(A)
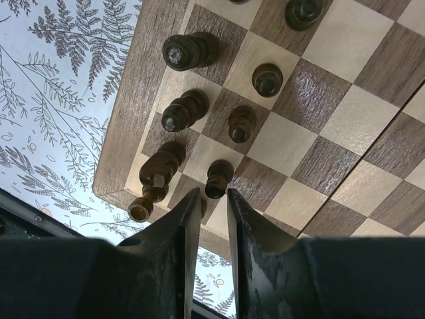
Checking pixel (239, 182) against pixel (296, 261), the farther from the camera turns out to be pixel (239, 182).
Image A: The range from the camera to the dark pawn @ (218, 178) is 14.5 centimetres.
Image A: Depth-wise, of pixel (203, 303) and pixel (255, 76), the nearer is pixel (255, 76).
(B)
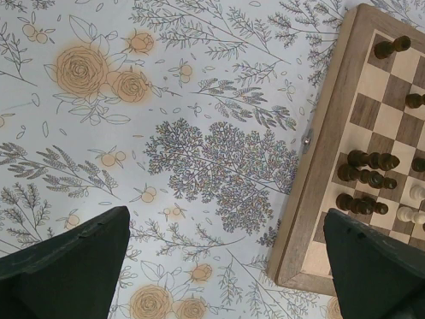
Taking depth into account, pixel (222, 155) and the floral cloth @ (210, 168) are 1.7 centimetres apart.
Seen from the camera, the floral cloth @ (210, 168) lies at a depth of 31.9 centimetres.
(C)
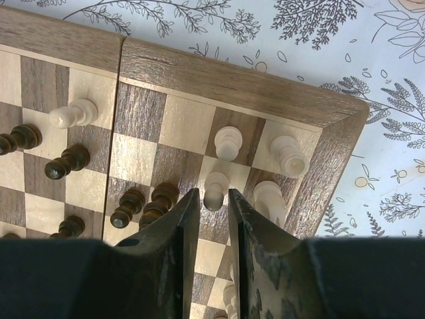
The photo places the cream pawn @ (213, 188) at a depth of 14.5 centimetres.
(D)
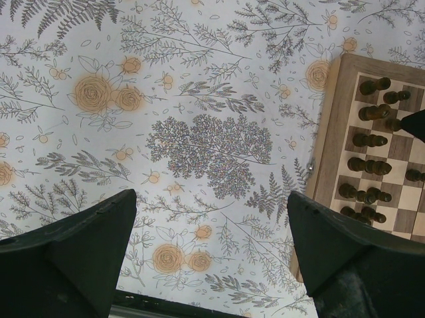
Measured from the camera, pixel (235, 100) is 31.9 centimetres away.
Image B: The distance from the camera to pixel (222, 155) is 32.1 centimetres.
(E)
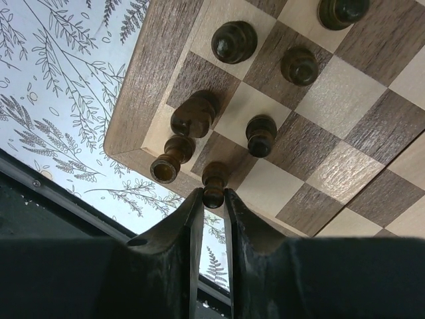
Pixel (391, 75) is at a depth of 11.6 centimetres.
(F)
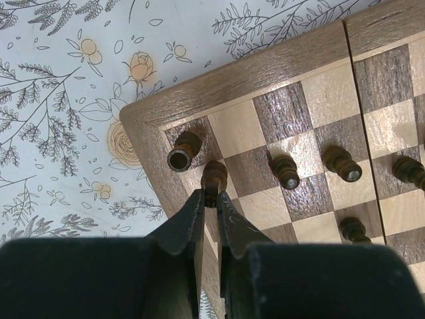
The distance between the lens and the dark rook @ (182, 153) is 13.9 centimetres.
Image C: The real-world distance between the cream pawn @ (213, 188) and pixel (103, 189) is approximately 8.1 centimetres.
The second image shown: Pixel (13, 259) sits 8.7 centimetres from the camera.
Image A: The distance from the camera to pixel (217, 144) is 15.8 centimetres.
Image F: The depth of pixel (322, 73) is 14.9 centimetres.
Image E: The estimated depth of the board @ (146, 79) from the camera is 13.7 centimetres.
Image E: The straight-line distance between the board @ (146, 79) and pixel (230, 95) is 4.6 centimetres.
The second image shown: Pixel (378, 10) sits 32.3 centimetres from the camera.
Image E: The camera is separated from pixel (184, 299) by 6.7 centimetres.
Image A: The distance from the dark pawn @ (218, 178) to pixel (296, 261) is 10.5 centimetres.
